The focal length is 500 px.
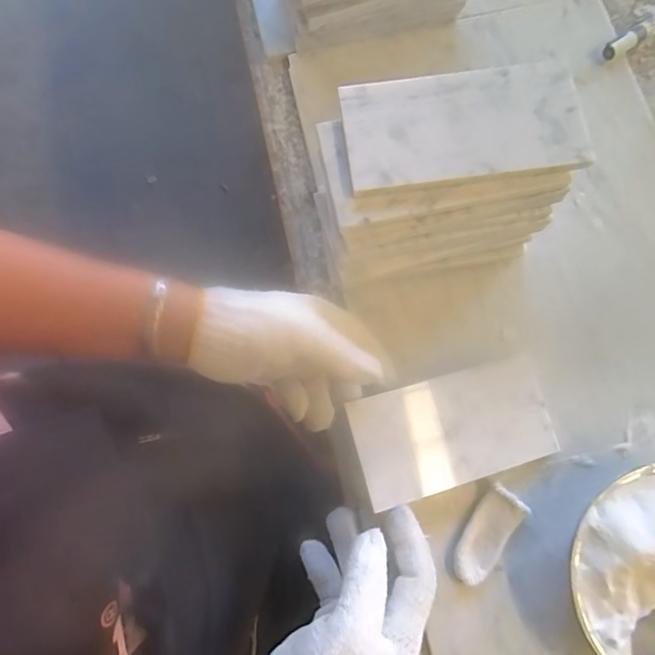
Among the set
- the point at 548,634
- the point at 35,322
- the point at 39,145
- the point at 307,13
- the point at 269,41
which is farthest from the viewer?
the point at 39,145

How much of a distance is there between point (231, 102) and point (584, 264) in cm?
128.6

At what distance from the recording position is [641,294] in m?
0.413

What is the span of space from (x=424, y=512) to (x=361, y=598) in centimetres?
9.7

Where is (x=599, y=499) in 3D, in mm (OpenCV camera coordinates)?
(183, 116, 339)

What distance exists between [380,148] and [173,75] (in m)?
1.478

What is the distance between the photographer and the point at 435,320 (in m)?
0.408

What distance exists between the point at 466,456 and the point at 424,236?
0.158 metres

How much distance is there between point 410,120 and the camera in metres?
0.326

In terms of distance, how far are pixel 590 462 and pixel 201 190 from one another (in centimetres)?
119.8

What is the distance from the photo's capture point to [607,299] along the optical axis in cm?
41.4

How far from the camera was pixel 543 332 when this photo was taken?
409 millimetres

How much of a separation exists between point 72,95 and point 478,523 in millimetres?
1596

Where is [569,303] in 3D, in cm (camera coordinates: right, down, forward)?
(19.9, -1.9, 41.4)

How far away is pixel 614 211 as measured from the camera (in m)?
0.431

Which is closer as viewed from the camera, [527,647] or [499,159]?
[499,159]

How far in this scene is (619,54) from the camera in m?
0.451

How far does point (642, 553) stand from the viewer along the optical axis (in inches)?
12.70

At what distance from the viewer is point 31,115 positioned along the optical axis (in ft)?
4.653

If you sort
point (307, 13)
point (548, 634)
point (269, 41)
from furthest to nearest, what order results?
point (269, 41), point (307, 13), point (548, 634)

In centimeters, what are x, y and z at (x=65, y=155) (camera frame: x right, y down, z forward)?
(-74.1, -48.7, 142.9)

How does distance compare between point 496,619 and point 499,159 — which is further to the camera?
point 496,619
